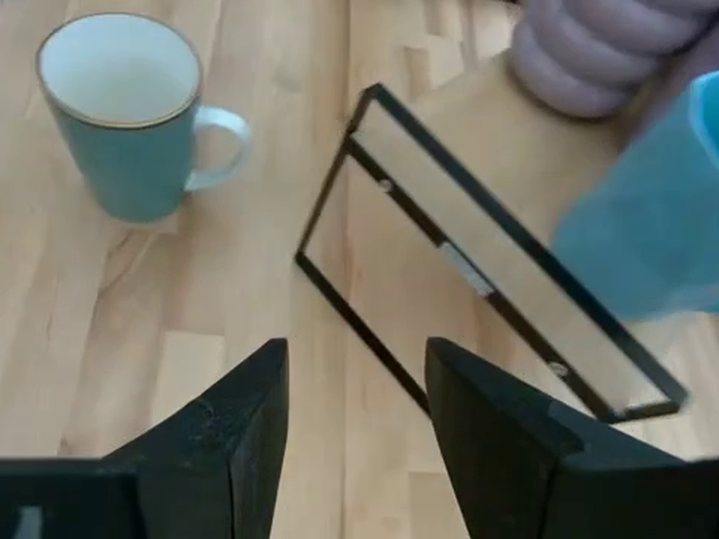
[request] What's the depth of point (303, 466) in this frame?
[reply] 32.6 cm
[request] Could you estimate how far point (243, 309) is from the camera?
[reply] 36.2 cm
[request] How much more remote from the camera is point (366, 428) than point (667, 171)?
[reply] 14.8 cm
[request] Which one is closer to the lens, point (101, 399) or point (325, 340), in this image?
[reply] Point (101, 399)
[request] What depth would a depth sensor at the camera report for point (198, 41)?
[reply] 46.8 cm
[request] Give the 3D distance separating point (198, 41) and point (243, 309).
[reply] 28.6 cm
